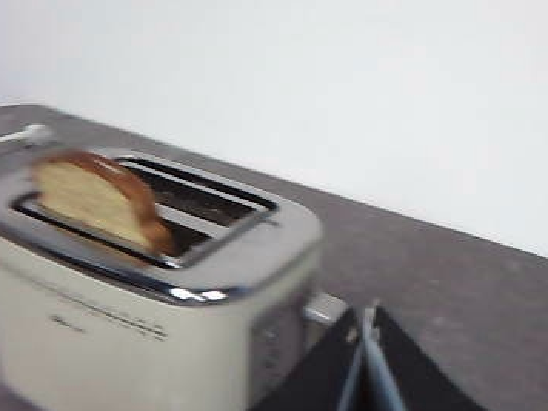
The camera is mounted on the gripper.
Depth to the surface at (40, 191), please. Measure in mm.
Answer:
Depth: 528 mm.
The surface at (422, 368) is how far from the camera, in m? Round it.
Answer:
0.10 m from the camera.
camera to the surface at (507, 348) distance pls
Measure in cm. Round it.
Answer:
It's about 66 cm away.
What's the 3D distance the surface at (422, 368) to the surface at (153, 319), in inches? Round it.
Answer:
Estimated: 14 in.
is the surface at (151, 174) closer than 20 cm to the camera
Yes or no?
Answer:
No
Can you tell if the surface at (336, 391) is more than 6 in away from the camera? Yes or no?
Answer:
No
